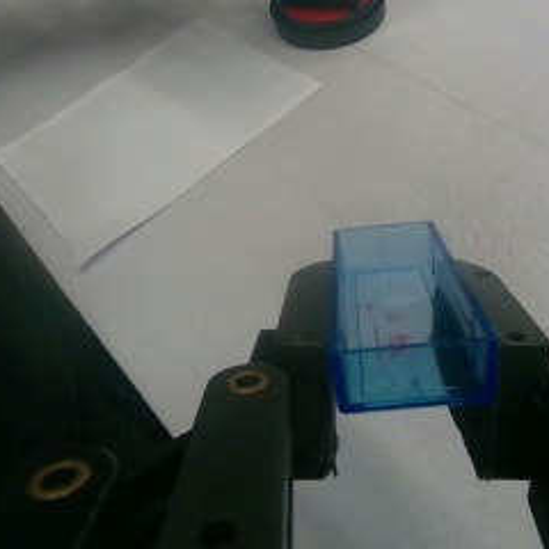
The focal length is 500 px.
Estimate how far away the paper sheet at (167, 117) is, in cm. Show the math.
Actual size ≈ 14.6 cm
Opposite edges: (40, 207), (259, 53)
Size in pixels = √((259 - 40)² + (207 - 53)²) = 268 px
Depth = focal length × actual size / size in pixels = 500 × 14.6 / 268 = 27.2 cm
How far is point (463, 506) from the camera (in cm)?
15.7
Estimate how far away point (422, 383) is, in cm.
7.7
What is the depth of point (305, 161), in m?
0.242
